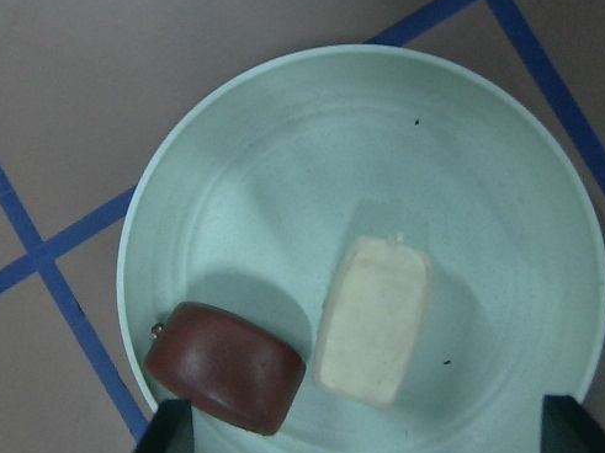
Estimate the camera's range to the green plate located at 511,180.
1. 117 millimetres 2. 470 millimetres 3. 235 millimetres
3. 235 millimetres
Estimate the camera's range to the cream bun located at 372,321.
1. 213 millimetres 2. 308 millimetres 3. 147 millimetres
1. 213 millimetres
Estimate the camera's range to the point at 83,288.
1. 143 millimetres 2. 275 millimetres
2. 275 millimetres
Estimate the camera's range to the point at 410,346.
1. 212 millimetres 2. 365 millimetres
1. 212 millimetres
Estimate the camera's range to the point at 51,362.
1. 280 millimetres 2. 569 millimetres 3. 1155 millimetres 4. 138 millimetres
1. 280 millimetres
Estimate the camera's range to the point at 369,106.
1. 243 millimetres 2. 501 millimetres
1. 243 millimetres
